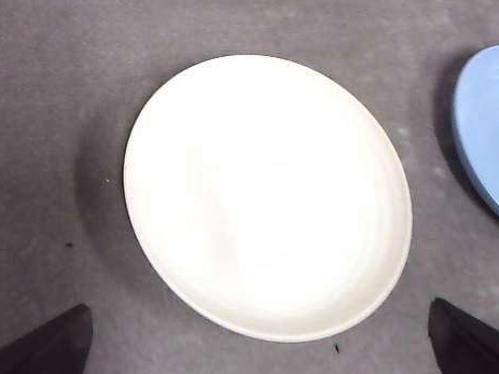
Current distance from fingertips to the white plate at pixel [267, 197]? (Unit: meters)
0.222 m.
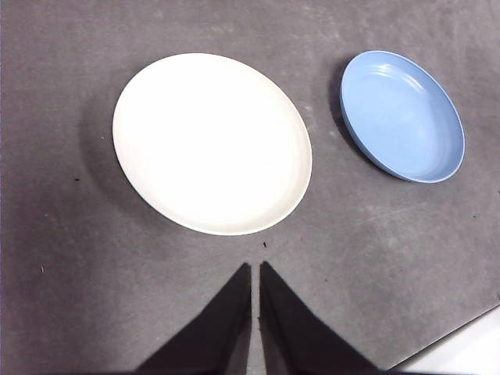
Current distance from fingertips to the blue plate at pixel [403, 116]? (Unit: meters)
0.447 m.
